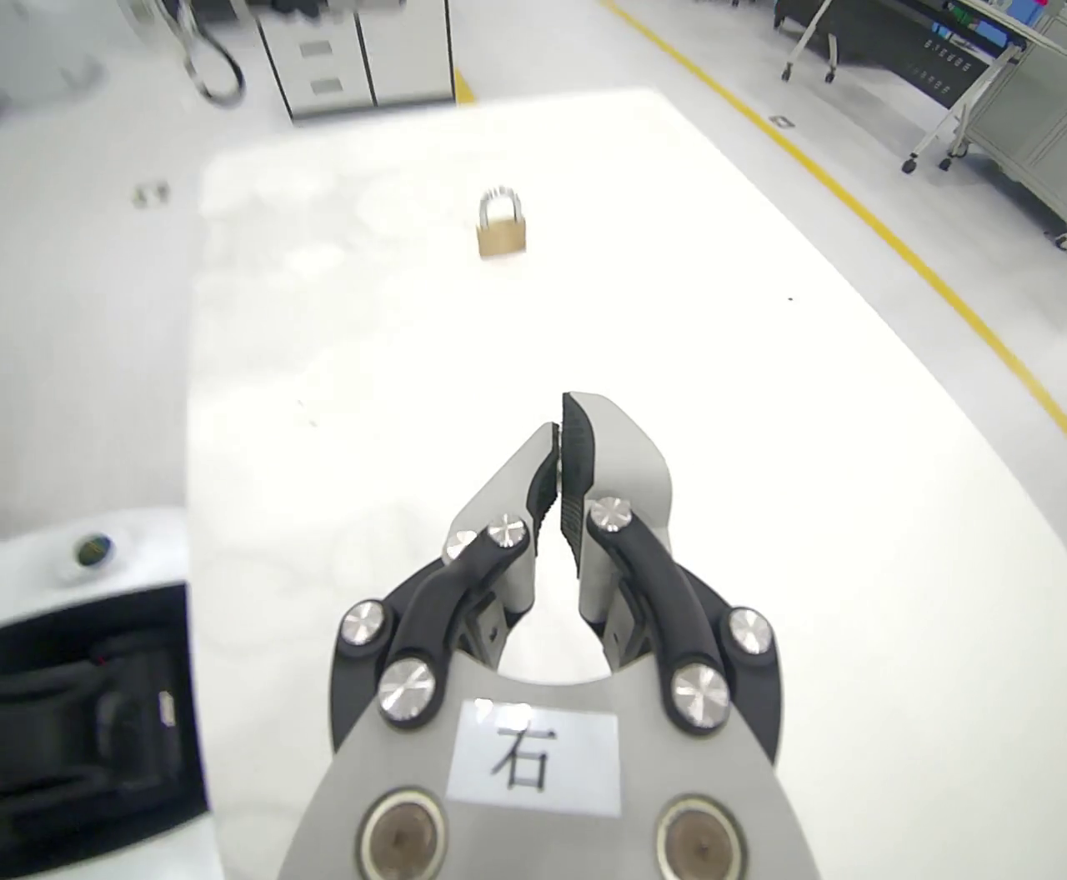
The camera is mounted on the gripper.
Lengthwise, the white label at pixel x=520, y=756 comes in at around 2 centimetres.
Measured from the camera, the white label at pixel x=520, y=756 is 5 centimetres away.
